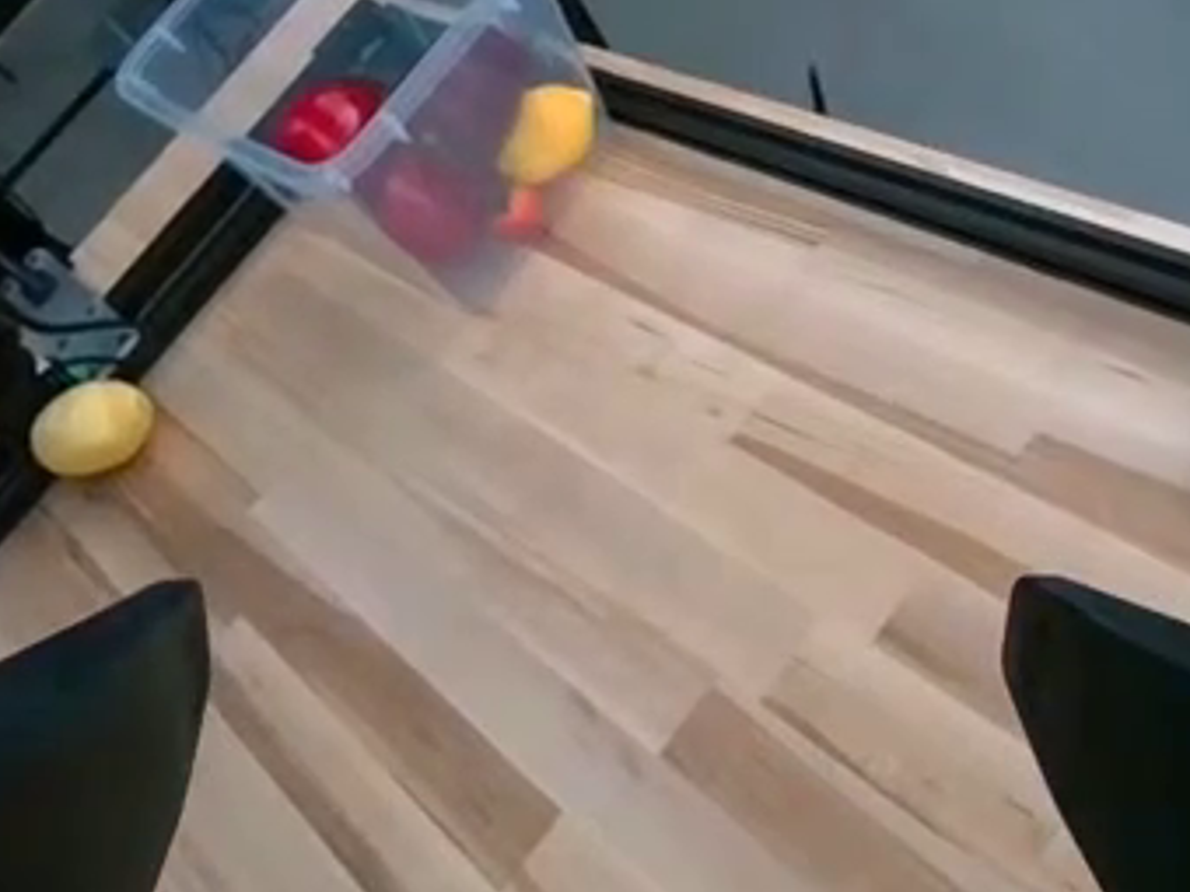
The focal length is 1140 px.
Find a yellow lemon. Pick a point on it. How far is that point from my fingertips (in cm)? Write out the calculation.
Where the fingertips would meet: pixel (633, 625), depth: about 10.9 cm
Yellow lemon: pixel (551, 138), depth: about 63.5 cm
Ahead = object depth - fingertip depth = 63.5 - 10.9 = 52.6 cm
Right of the fingertips: about 0.5 cm
Down from the fingertips: about -18.3 cm
Total distance = sqrt(ahead^2 + right^2 + down^2) = sqrt(52.6^2 + 0.5^2 + (-18.3)^2) = 55.7 cm
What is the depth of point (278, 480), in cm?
67.0
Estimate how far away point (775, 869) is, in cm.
43.8
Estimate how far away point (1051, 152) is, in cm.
154.9
